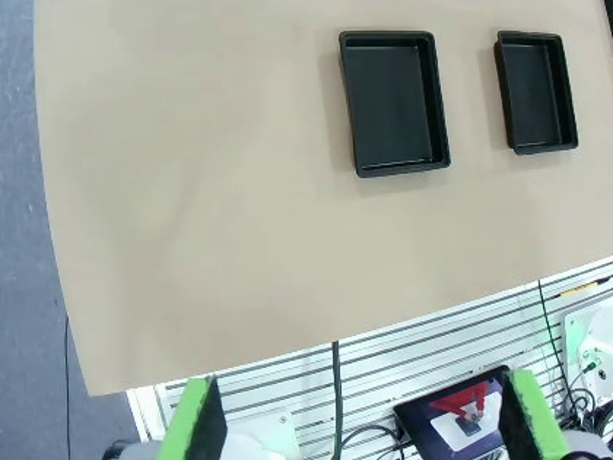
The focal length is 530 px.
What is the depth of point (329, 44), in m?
0.660
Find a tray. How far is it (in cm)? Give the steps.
Location: (388, 66)
Edges: (385, 32), (403, 172)
Apparent span = sqrt((403 - 385)**2 + (172 - 32)**2) = 141 px
True span ~ 19.0 cm
Distance from the camera = focal length * true span / apparent span = 530 * 19.0 / 141 = 71.4 cm
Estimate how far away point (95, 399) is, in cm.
131.3
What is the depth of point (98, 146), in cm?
54.9
